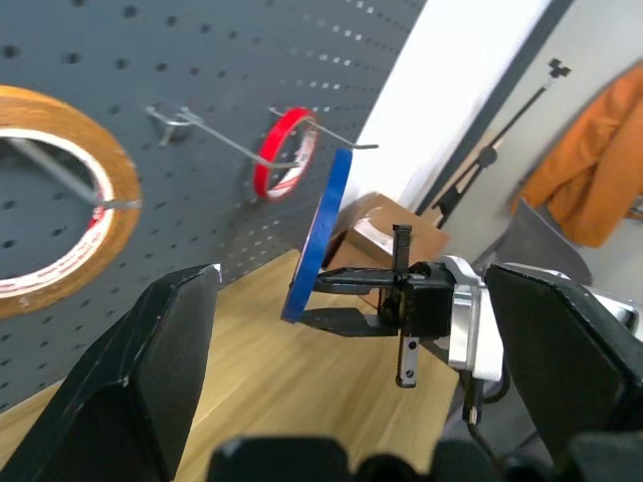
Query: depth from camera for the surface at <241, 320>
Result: It's 430 mm away.
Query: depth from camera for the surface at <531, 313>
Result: It's 85 mm away.
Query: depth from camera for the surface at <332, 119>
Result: It's 438 mm away.
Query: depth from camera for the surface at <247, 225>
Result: It's 420 mm away.
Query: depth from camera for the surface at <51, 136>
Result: It's 166 mm away.
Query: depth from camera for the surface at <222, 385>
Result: It's 362 mm away.
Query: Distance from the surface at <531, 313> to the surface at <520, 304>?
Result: Around 5 mm, point to point.
